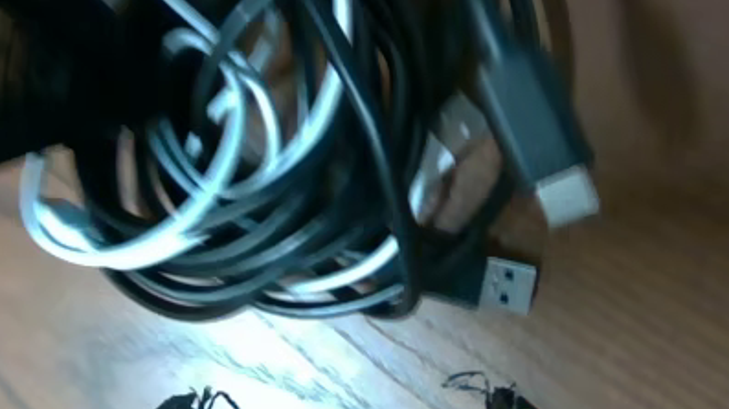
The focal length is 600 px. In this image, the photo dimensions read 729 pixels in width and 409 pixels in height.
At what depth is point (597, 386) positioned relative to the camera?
151mm

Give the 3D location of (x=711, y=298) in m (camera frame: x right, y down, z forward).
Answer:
(0.082, 0.022, 0.145)

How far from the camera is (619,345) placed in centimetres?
15.0

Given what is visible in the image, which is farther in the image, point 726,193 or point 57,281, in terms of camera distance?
point 57,281

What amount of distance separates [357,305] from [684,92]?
0.093m

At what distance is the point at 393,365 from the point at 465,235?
0.135 ft

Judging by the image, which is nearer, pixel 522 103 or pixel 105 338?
pixel 522 103

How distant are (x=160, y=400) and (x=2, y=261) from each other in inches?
2.86

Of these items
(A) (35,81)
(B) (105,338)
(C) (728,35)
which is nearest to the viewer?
(A) (35,81)

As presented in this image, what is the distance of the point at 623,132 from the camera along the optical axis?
0.149 m

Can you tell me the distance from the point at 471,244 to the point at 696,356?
60 millimetres

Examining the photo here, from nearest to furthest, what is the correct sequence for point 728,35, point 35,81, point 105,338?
point 35,81
point 728,35
point 105,338

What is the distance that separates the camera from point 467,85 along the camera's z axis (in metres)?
0.156

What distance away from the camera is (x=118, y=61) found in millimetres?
144

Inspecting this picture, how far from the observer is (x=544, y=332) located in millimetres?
154

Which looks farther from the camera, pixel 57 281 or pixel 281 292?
pixel 57 281

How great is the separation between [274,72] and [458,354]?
92 millimetres

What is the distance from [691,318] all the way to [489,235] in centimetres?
5.1

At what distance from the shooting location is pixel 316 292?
6.18 inches

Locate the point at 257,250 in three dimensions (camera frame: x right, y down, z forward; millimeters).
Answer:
(-26, 11, 143)

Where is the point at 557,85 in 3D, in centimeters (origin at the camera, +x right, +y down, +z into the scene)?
(4.0, -2.5, 13.0)

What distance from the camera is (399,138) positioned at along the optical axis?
0.146m

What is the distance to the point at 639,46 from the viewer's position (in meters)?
0.147
